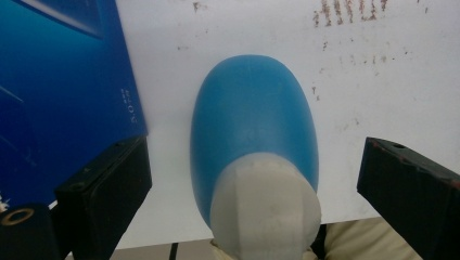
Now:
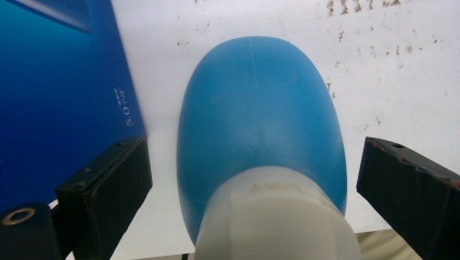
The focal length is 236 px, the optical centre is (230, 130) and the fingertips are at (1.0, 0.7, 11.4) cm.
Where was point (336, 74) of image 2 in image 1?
[321, 79]
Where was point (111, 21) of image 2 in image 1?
[117, 26]
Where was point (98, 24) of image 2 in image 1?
[108, 31]
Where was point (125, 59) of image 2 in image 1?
[129, 60]
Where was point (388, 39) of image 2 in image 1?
[366, 50]
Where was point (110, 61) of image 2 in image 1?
[117, 63]
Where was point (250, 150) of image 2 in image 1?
[248, 141]
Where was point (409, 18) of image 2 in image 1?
[384, 32]
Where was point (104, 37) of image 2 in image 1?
[113, 42]
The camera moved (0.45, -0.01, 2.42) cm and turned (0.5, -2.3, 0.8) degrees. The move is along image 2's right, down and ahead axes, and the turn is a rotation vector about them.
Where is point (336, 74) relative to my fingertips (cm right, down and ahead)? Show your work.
Match in image 1: (321, 79)
Lens distortion: small
Corrected for the turn = (321, 79) rotated by (-0.5, 2.3, -0.8) degrees = (331, 79)
Parallax in x = 331 - 336 = -5 px, too small to triangulate
Depth ~ 23.2 cm
Right of the camera = (x - centre x) * depth / focal length = (336 - 230) * 23.2 / 236 = 10.4 cm
Down from the camera = (y - centre y) * depth / focal length = (74 - 130) * 23.2 / 236 = -5.5 cm
Offset = (right, down, depth) - fingertips = (10.4, -5.5, 23.2) - (1.0, 0.7, 11.4) = (9.4, -6.2, 11.8) cm
Would closing now pinch that exact spot? no
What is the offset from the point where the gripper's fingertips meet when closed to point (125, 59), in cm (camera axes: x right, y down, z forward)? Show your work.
Match in image 1: (129, 60)
Lens distortion: small
Corrected for the turn = (129, 60) rotated by (-0.5, 2.3, -0.8) degrees = (139, 65)
Parallax in x = 139 - 125 = 14 px
Pixels from centre = 139 - 230 = -91 px
Depth = (focal length * move right - pixels from centre * move ahead) / parallax = (236 * 0.45 - (-91) * 2.42) / 14 = (106.2 - (-220.22)) / 14 = 326.42 / 14 = 23.3 cm
Right of the camera = (x - centre x) * depth / focal length = (125 - 230) * 23.3 / 236 = -10.4 cm
Down from the camera = (y - centre y) * depth / focal length = (59 - 130) * 23.3 / 236 = -7.0 cm
Offset = (right, down, depth) - fingertips = (-10.4, -7.0, 23.3) - (1.0, 0.7, 11.4) = (-11.4, -7.7, 11.9) cm
Would closing now pinch that exact spot? no
